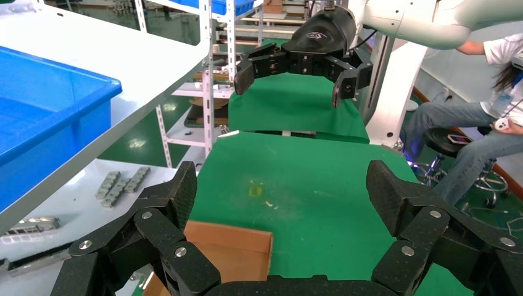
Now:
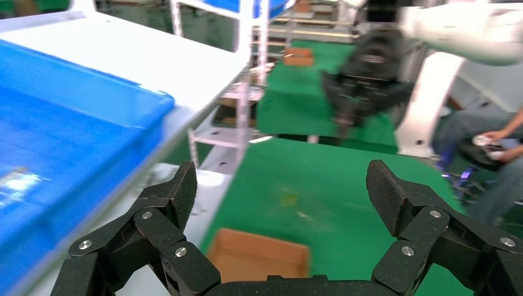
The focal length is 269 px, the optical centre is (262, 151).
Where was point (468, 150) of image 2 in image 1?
[436, 140]
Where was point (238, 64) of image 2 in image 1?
[198, 56]
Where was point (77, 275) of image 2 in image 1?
on the gripper
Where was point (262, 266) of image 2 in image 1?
[228, 256]
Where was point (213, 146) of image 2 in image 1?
[189, 147]
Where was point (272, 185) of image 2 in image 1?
[239, 178]
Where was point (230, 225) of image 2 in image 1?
[194, 217]
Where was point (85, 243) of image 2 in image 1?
on the gripper
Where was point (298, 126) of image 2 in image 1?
[270, 122]
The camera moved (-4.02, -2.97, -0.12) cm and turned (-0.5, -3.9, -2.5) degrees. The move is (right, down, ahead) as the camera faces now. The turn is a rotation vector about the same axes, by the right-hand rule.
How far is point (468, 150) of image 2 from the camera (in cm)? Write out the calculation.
Match in image 1: (436, 140)
Lens distortion: small
Without the rotation = (436, 140) rotated by (0.5, 3.9, 2.5) degrees = (464, 145)
Shift in y = 145 - 150 = -5 px, too small to triangulate
Estimated depth ≈ 161.2 cm
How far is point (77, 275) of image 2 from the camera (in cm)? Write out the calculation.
Match in image 1: it moves with the camera, so can't triangulate
Estimated depth ≈ 7.9 cm
